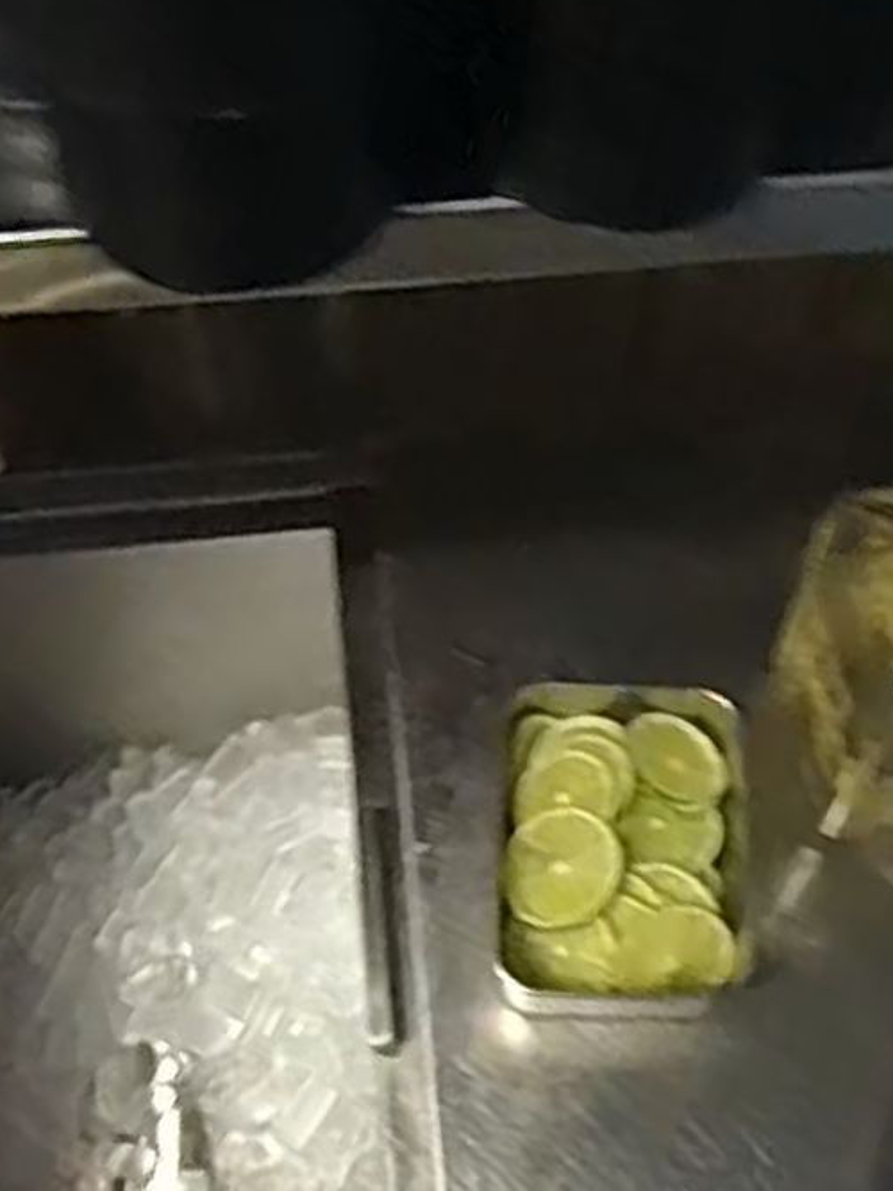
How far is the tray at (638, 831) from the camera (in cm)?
60.2
